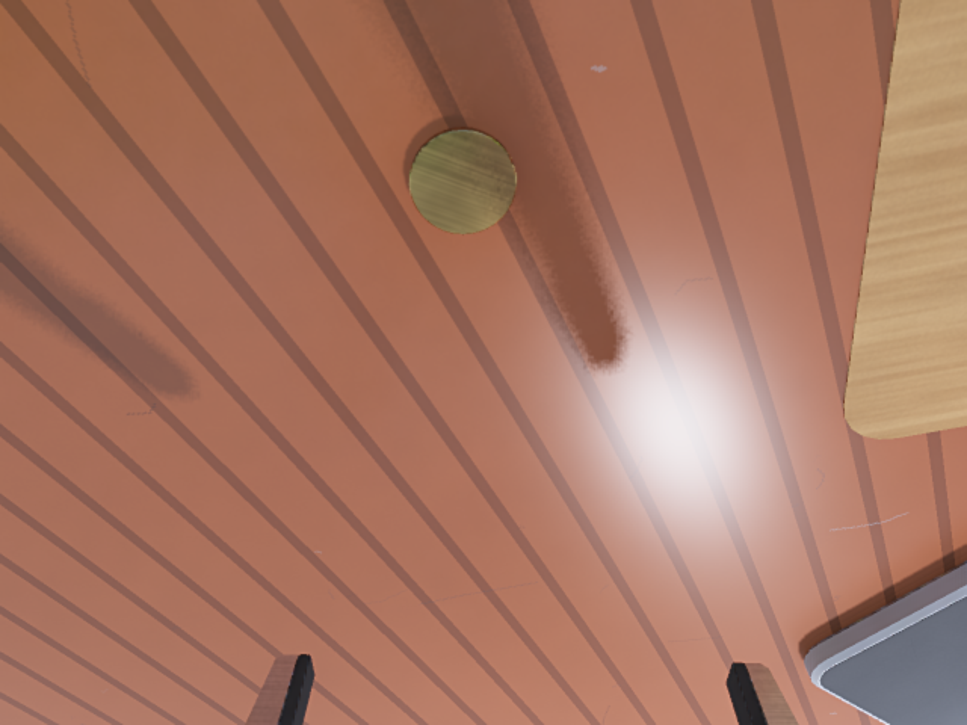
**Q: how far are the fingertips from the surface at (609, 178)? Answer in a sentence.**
Distance from the claw tips to the surface at (609, 178) is estimated at 93mm.

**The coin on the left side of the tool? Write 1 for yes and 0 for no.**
1

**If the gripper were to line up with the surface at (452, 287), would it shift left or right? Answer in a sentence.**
To bring the tool in line with the surface at (452, 287), nudge it left.

